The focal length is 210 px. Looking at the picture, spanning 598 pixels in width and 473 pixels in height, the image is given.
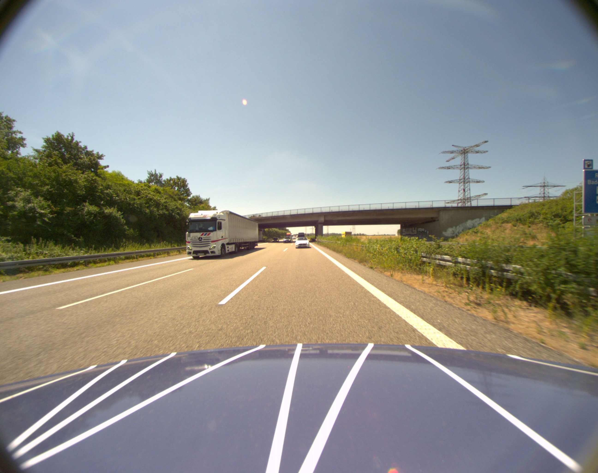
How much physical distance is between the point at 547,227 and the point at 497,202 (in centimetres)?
826

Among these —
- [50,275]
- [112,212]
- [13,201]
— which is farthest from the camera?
[112,212]

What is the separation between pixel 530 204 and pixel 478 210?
629 centimetres

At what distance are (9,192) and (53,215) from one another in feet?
7.35

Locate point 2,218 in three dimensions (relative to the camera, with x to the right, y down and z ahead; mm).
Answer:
(-18172, -1234, 12826)

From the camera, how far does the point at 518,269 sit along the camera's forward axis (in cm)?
427

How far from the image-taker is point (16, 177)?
14.5m

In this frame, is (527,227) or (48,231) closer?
(48,231)

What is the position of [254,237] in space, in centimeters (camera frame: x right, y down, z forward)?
(-632, -14, 2889)

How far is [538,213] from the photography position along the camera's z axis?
102ft

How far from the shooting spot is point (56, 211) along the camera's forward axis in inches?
588

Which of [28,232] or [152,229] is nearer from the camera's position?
[28,232]

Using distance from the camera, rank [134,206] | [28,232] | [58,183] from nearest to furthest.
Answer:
[28,232] < [58,183] < [134,206]

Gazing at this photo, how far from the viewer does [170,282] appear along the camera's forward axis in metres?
8.13

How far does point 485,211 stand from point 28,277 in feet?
174

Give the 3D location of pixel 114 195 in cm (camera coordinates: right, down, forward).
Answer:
(-1840, -427, 2084)

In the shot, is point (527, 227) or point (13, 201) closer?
point (13, 201)

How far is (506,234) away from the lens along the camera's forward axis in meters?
30.9

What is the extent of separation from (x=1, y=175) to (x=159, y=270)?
12.5 m

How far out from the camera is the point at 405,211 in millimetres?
41936

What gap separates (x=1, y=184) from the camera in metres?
13.3

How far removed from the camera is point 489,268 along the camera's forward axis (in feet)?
16.3

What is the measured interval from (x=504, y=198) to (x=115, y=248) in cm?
5421
